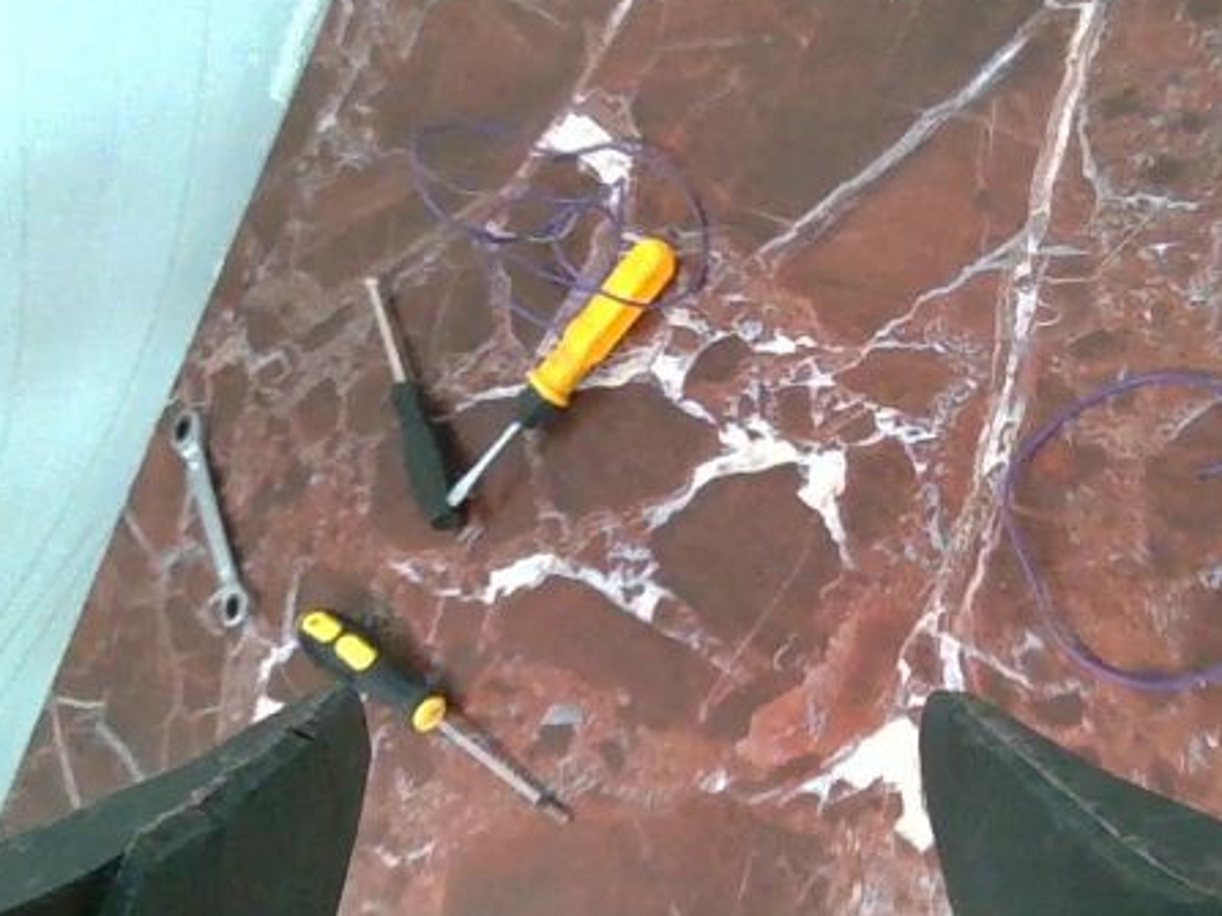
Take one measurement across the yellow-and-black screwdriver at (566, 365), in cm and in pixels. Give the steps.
Physical size ≈ 13.2 cm
Edge pixels: (454, 504), (665, 246)
Size in the image = √((665 - 454)² + (504 - 246)²) = 333 px
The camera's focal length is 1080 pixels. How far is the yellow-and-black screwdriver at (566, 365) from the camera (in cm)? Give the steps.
Distance = focal length · physical size / size in the image = 1080 · 13.2 / 333 = 42.8 cm
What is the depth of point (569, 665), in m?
0.403
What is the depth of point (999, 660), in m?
0.314
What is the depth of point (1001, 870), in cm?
12.0
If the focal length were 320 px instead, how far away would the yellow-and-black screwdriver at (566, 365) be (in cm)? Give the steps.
Distance = focal length · physical size / size in the image = 320 · 13.2 / 333 = 12.7 cm
